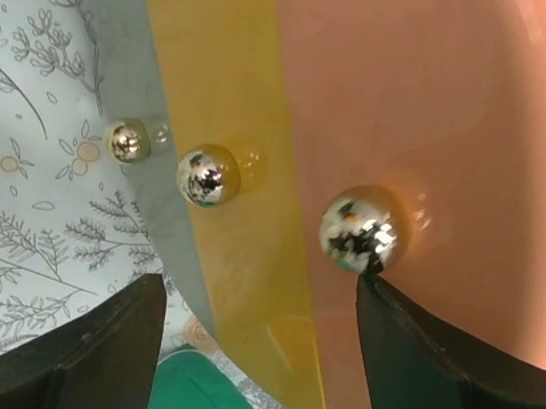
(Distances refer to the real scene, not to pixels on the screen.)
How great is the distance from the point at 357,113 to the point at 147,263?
23.7cm

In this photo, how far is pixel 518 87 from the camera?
10.0 cm

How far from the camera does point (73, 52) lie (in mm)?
280

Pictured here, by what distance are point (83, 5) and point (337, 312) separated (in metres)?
0.216

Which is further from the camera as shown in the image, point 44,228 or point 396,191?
point 44,228

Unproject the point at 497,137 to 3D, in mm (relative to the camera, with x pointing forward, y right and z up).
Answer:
(106, 45, 13)

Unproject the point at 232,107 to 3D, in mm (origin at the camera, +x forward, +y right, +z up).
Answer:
(170, -13, 31)

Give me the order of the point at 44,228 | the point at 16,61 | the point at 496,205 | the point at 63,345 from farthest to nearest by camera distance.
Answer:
the point at 44,228
the point at 16,61
the point at 496,205
the point at 63,345

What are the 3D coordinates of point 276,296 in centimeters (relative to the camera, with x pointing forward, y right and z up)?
(19.0, 0.1, -3.4)

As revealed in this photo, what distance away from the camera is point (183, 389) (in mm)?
321

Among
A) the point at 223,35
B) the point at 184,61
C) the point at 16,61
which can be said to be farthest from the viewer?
the point at 16,61

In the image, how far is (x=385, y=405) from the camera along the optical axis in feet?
0.367

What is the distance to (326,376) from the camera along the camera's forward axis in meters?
0.182

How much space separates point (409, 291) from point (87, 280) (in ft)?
0.763

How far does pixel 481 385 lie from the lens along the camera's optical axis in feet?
0.223

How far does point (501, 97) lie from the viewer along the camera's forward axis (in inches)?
4.05

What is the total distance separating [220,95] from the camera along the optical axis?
173mm

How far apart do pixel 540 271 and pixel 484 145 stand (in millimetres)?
29

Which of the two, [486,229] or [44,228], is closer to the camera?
[486,229]

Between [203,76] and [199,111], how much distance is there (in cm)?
1.3

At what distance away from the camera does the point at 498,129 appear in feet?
0.345

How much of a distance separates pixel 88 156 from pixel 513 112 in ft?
0.813
